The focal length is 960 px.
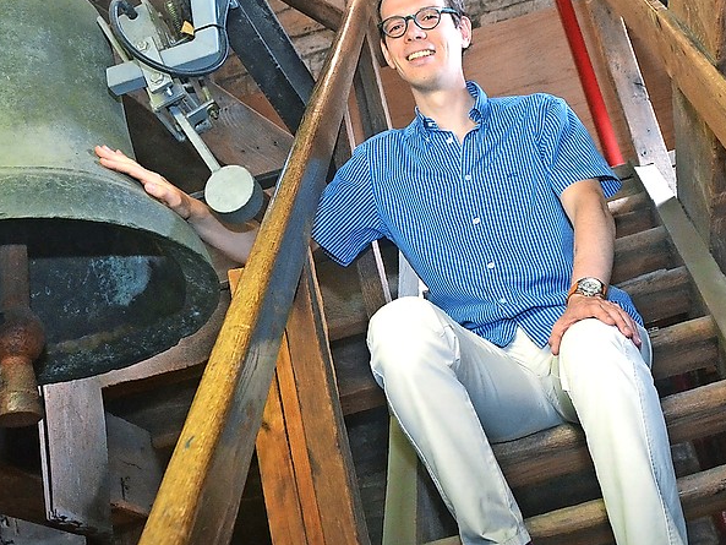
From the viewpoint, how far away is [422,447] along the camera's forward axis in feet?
6.82

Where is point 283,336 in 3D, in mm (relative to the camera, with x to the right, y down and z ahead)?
(-153, 123, 1977)

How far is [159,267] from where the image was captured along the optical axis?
228cm

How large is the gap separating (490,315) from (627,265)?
2.32 feet

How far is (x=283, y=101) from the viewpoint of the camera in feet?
11.0

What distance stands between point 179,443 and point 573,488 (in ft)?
5.92

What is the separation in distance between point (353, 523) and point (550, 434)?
1.79 feet

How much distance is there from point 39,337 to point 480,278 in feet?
3.64

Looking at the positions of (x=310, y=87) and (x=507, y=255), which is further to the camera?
(x=310, y=87)

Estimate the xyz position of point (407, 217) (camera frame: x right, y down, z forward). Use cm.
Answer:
(12, -15, 267)

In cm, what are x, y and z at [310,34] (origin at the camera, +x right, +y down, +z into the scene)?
(-29, -131, 528)

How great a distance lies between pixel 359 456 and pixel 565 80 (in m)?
2.33

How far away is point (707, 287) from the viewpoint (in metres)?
2.59

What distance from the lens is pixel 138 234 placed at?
224 centimetres

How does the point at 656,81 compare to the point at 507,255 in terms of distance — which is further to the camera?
the point at 656,81

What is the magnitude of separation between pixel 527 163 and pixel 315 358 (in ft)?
3.01

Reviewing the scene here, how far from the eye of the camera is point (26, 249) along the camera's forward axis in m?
1.89

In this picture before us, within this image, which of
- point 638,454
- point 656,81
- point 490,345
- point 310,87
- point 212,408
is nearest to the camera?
point 212,408

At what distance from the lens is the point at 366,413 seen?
3.37 m

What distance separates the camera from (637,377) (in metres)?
1.99

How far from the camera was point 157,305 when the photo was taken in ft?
7.31

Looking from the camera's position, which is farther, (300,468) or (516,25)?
(516,25)

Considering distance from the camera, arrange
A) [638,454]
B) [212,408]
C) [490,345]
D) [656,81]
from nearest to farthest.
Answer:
1. [212,408]
2. [638,454]
3. [490,345]
4. [656,81]
